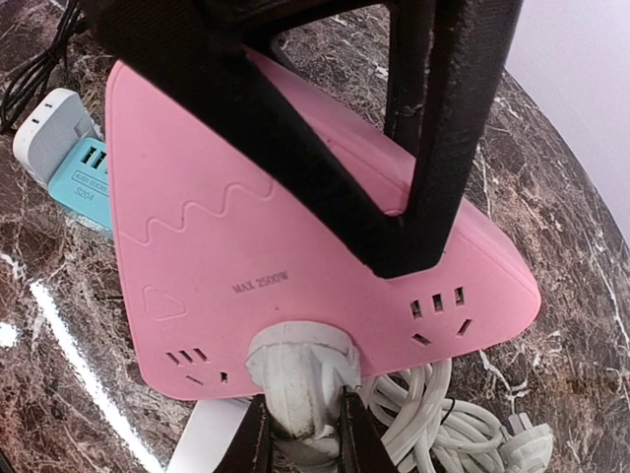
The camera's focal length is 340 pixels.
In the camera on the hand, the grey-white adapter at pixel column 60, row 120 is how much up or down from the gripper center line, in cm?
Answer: Target offset 8 cm up.
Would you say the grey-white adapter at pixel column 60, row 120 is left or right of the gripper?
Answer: Left, I think.
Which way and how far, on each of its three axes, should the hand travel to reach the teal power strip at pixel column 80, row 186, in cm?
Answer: It's 14 cm to the left, 4 cm up and 11 cm forward.
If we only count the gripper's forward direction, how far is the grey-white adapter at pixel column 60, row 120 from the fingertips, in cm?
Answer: Approx. 11 cm.
